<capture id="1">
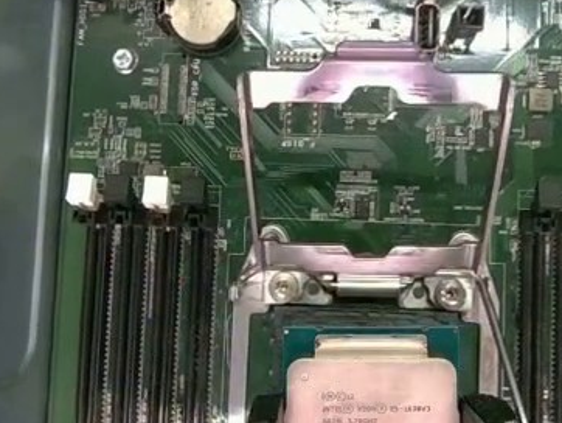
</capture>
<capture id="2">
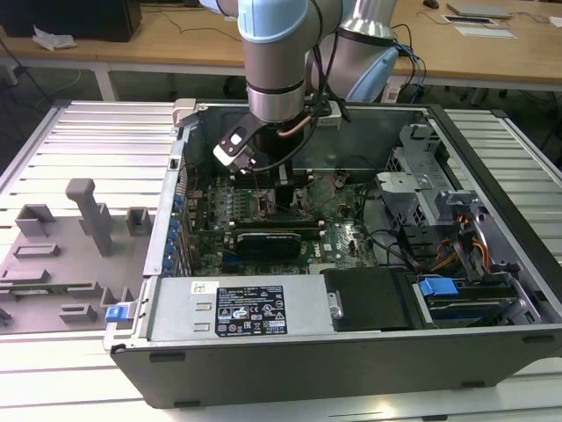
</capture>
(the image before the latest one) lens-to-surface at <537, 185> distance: 159 millimetres.
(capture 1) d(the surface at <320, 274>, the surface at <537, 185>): 64 millimetres.
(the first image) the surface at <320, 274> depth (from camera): 175 millimetres.
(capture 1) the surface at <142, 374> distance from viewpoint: 182 millimetres.
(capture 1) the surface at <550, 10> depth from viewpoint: 175 millimetres.
